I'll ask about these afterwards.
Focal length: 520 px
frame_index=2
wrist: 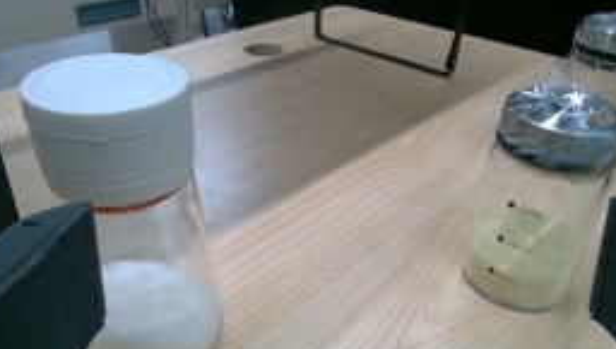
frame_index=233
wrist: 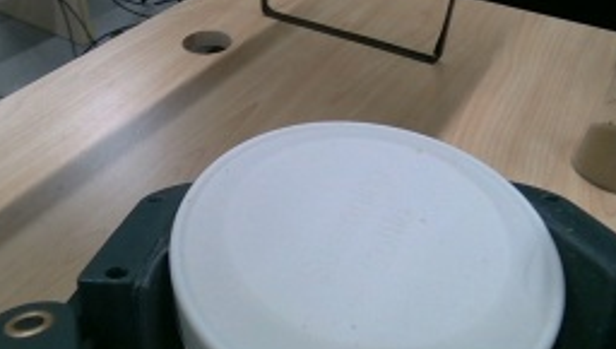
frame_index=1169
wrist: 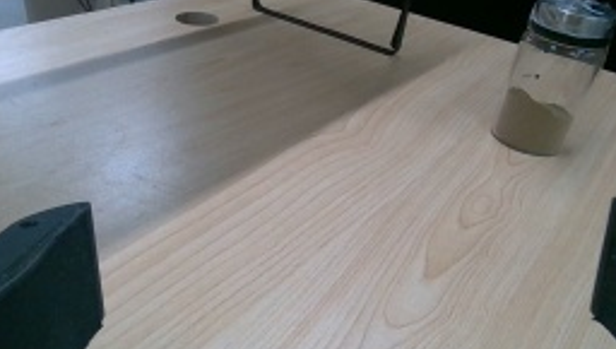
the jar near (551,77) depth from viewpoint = 413 mm.
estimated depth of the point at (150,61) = 518 mm.
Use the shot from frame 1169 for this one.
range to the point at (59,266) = 77 mm.
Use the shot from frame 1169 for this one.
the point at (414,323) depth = 274 mm.
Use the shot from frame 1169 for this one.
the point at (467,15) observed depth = 1259 mm.
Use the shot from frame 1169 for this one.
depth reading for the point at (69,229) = 80 mm.
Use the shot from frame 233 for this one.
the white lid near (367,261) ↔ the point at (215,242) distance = 22 mm.
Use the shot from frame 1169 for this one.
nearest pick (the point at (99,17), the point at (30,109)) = The point at (30,109).
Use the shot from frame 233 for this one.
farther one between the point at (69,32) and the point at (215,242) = The point at (69,32).
